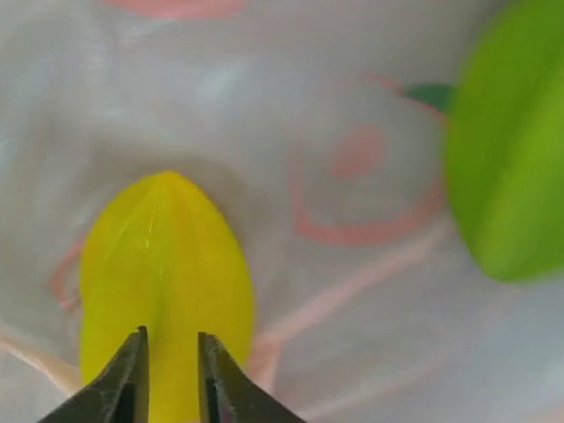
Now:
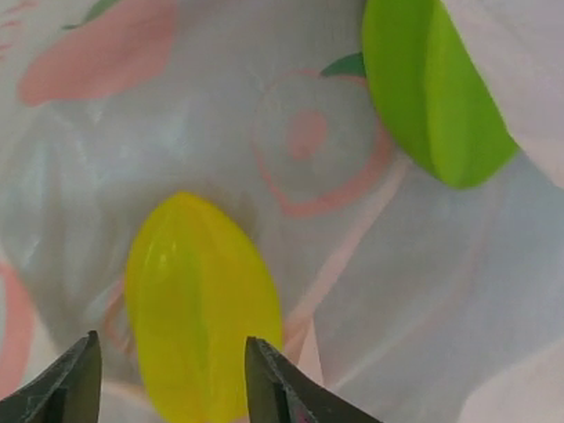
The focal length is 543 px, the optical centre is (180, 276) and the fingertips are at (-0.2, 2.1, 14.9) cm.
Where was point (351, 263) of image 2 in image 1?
[344, 307]
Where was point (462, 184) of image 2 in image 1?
[500, 274]
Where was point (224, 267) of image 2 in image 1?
[203, 270]
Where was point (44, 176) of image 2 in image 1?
[43, 81]
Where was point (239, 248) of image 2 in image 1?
[225, 251]
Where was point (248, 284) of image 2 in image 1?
[223, 296]
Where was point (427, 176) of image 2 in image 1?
[464, 250]
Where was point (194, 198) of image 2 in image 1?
[187, 182]
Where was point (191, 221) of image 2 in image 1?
[177, 207]
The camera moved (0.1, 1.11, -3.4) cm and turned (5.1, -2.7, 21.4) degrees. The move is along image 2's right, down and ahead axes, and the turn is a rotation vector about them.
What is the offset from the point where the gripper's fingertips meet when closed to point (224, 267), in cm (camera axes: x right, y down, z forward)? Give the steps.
In image 1: (203, 270)
Lens distortion: small
Corrected for the turn = (203, 270) rotated by (-5.1, 2.7, -21.4) degrees = (233, 305)
Shift in y = 305 - 267 = 38 px
Pixels from centre = 305 - 276 = 29 px
Depth = (focal length · move down - pixels from centre · move ahead) / shift = (543 · 1.11 - 29 · (-3.4)) / 38 = (602.73 - (-98.6)) / 38 = 701.33 / 38 = 18.5 cm
Right of the camera = (x - centre x) · depth / focal length = (224 - 180) · 18.5 / 543 = 1.5 cm
Down from the camera = (y - centre y) · depth / focal length = (267 - 276) · 18.5 / 543 = -0.3 cm
Offset = (right, down, depth) - fingertips = (1.5, -0.3, 18.5) - (-0.2, 2.1, 14.9) = (1.7, -2.4, 3.6) cm
Between the fingers? no
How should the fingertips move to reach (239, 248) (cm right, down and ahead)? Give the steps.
In image 1: (225, 251)
Lens distortion: small
Corrected for the turn = (225, 251) rotated by (-5.1, 2.7, -21.4) degrees = (247, 279)
Shift in y = 279 - 248 = 31 px
Pixels from centre = 279 - 276 = 3 px
Depth = (focal length · move down - pixels from centre · move ahead) / shift = (543 · 1.11 - 3 · (-3.4)) / 31 = (602.73 - (-10.2)) / 31 = 612.93 / 31 = 19.8 cm
Right of the camera = (x - centre x) · depth / focal length = (239 - 180) · 19.8 / 543 = 2.2 cm
Down from the camera = (y - centre y) · depth / focal length = (248 - 276) · 19.8 / 543 = -1.0 cm
Offset = (right, down, depth) - fingertips = (2.2, -1.0, 19.8) - (-0.2, 2.1, 14.9) = (2.4, -3.1, 4.9) cm
Between the fingers? no
